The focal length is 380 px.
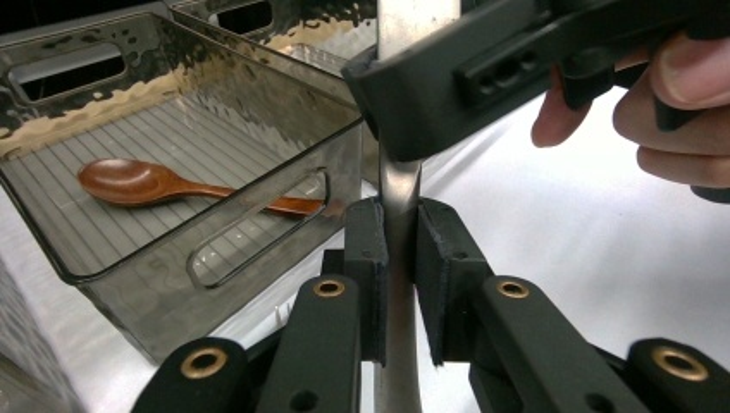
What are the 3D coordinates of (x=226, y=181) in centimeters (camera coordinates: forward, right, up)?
(28.0, -10.4, 1.9)

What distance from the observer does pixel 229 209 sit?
16.1 centimetres

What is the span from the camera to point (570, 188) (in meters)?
0.283

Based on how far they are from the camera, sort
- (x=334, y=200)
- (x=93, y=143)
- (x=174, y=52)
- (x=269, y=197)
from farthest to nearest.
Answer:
1. (x=174, y=52)
2. (x=93, y=143)
3. (x=334, y=200)
4. (x=269, y=197)

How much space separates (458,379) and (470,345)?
12.2 centimetres

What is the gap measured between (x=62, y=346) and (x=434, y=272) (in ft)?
0.686

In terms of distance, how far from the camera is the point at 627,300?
0.707 feet

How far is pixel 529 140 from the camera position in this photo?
1.062 feet

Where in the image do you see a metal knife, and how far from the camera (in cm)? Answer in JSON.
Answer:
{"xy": [396, 193], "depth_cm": 9.4}

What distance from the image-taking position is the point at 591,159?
1.008 feet

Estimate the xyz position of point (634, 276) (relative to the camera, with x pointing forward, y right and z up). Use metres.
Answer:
(0.228, 0.165, -0.043)

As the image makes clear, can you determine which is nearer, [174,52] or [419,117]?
[419,117]

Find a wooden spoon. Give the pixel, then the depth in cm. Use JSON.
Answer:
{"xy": [143, 183], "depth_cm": 25.3}

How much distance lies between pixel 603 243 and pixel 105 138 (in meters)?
0.395

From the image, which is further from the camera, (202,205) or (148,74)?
(148,74)

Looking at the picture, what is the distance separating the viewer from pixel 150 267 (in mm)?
143

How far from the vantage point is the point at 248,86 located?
0.923ft

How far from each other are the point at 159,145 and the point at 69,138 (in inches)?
3.18

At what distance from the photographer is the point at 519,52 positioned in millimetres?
78
